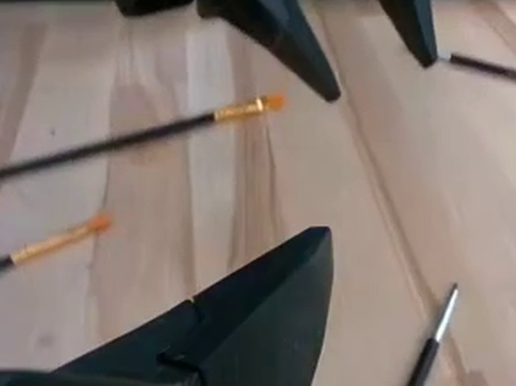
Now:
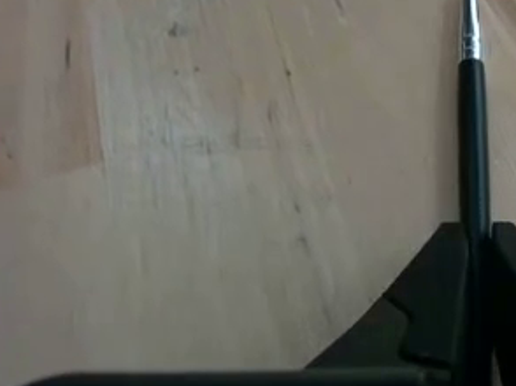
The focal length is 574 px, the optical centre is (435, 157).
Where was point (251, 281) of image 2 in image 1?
out of view
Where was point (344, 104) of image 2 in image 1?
[338, 369]
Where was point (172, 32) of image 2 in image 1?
hidden
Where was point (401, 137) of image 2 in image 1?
out of view
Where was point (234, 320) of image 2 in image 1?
out of view
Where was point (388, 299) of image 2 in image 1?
on the gripper
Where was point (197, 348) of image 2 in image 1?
out of view
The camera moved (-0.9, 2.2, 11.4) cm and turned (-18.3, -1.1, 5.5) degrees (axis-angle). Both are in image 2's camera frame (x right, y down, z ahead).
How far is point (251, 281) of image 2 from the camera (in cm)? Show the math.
Match in image 1: out of view, so can't triangulate
Estimated depth ≈ 9.9 cm
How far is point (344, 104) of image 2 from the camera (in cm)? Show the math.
Match in image 1: (338, 369)
Lens distortion: small
Corrected for the turn = (338, 369) rotated by (18.3, 1.1, -5.5) degrees = (366, 184)
Shift in y = 184 - 104 = 80 px
Pixels from centre = 184 - 157 = 27 px
Depth = (focal length × move down - pixels from centre × move ahead) / shift = (574 × 2.2 - 27 × 11.4) / 80 = (1262.8 - 307.8) / 80 = 955 / 80 = 11.9 cm
